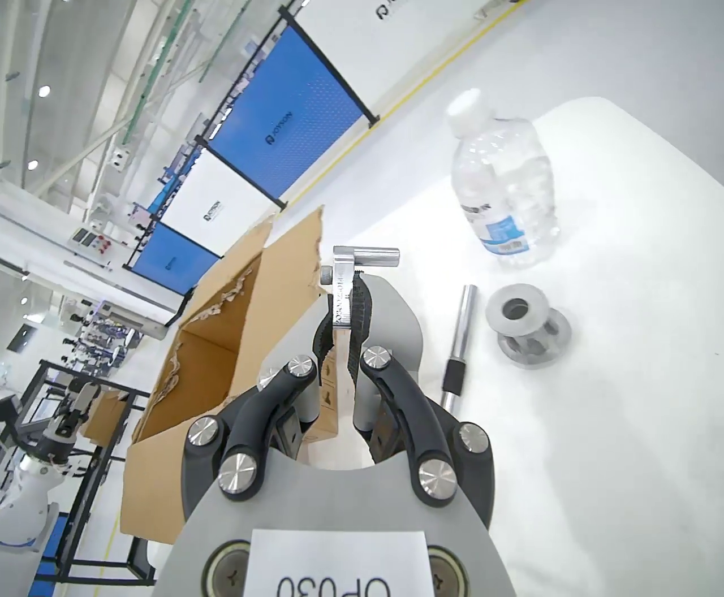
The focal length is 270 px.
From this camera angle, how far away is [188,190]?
128.31 inches

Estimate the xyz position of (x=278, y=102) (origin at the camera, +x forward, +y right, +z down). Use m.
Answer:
(2.505, -0.646, -1.788)

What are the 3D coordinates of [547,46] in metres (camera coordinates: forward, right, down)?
(1.373, 1.153, -1.402)

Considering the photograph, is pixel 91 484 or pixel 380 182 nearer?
pixel 91 484

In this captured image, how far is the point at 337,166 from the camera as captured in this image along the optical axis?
109.26 inches

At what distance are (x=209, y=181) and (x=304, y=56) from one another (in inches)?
68.06

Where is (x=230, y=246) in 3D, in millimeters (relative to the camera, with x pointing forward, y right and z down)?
(3934, -1683, -655)

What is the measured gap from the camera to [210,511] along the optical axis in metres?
0.055

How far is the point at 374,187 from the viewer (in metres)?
2.003

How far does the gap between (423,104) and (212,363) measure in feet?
7.870

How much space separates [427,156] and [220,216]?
9.373 feet

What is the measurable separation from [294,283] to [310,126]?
2.884 metres

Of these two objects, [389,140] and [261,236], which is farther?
[389,140]

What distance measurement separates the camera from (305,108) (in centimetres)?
254.1

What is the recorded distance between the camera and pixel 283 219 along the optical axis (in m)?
3.253

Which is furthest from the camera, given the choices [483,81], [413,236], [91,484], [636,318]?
[483,81]

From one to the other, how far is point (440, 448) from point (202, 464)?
0.189 feet

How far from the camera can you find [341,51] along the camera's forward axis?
7.176ft

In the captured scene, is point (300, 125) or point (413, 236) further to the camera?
point (300, 125)

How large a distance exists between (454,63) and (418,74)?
1.128 feet

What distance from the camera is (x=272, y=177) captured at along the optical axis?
3089 mm

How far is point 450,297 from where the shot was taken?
1.136 ft

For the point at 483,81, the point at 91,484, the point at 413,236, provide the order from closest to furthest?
the point at 413,236
the point at 91,484
the point at 483,81
